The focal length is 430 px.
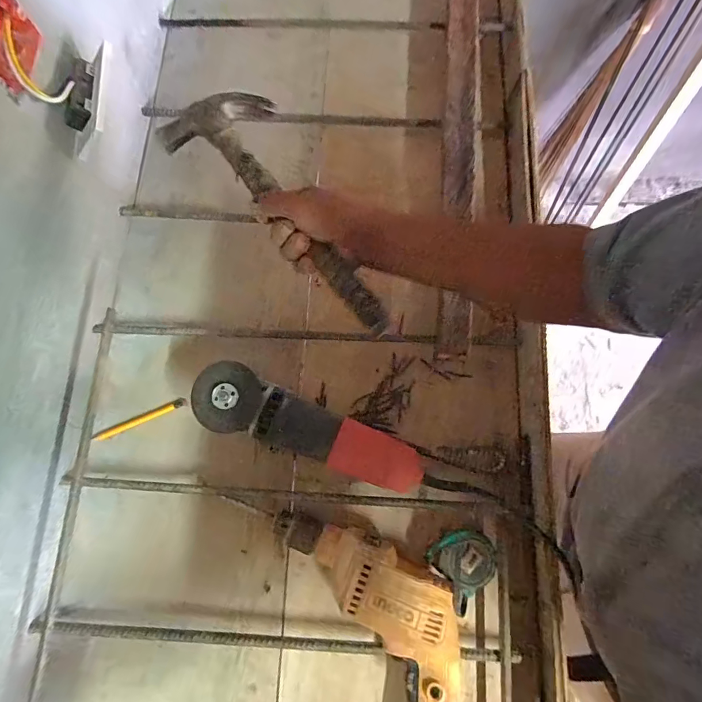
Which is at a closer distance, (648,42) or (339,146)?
(339,146)

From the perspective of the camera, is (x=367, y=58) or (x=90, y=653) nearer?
(x=90, y=653)

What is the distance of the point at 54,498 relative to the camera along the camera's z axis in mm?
513

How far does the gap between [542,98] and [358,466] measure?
128.4 centimetres

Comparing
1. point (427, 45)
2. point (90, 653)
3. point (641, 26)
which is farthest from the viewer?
point (641, 26)

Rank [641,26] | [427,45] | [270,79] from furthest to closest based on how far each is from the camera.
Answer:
[641,26] > [270,79] > [427,45]

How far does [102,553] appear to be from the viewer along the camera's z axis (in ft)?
1.73

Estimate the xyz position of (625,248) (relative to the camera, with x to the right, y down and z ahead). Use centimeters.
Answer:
(22.3, -8.3, 34.6)

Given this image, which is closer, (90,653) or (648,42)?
(90,653)

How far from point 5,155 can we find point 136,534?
1.462 feet

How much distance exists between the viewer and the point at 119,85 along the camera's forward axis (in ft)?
2.06

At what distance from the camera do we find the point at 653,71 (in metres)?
1.07

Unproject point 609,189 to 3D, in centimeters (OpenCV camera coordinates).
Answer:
(89.1, -55.8, 146.8)

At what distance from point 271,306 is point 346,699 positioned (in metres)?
0.50

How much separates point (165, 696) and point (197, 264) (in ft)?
1.76

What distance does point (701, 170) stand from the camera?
1682 mm

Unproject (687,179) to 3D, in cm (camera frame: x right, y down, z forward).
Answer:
(131.8, -67.0, 166.7)

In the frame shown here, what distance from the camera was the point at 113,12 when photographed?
60.8 cm

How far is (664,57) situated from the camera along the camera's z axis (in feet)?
3.41

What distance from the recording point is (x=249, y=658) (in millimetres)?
508

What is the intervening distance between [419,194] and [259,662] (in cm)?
66.8

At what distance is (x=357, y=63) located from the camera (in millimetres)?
743

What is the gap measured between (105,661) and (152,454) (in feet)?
0.77
